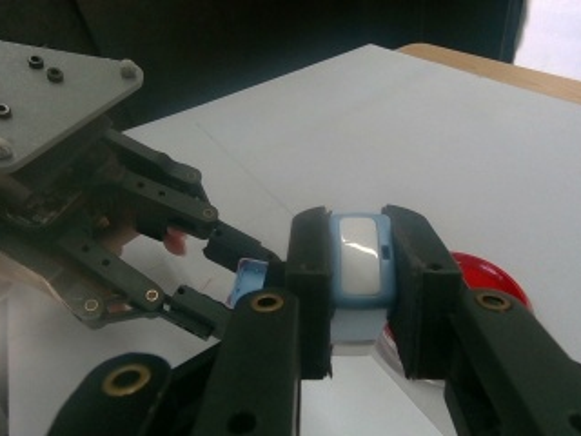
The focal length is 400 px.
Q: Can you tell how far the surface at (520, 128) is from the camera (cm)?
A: Maybe 34.2 cm.
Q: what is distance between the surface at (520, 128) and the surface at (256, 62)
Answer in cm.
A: It comes to 86.8 cm.
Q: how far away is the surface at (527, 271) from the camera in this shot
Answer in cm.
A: The surface at (527, 271) sits about 22.5 cm away.
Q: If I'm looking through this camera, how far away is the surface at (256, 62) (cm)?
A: Roughly 108.2 cm.
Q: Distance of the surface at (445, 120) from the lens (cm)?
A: 37.6 cm or so.
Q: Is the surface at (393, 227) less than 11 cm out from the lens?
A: Yep
